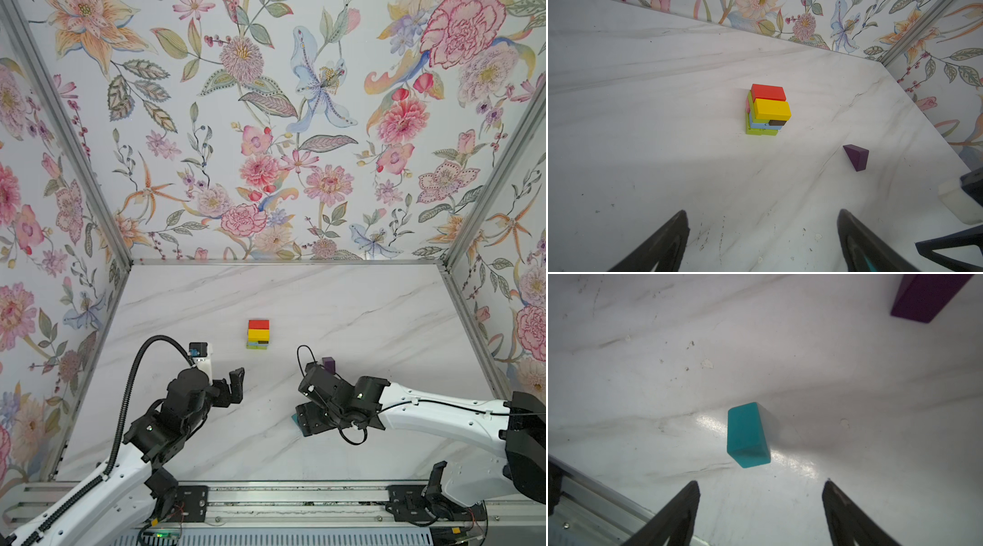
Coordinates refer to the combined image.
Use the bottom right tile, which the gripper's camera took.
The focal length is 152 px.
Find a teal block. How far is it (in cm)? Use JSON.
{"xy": [748, 434], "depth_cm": 12.6}
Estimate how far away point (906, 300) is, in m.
0.11
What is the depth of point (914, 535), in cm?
13.4
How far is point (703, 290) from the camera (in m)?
0.14
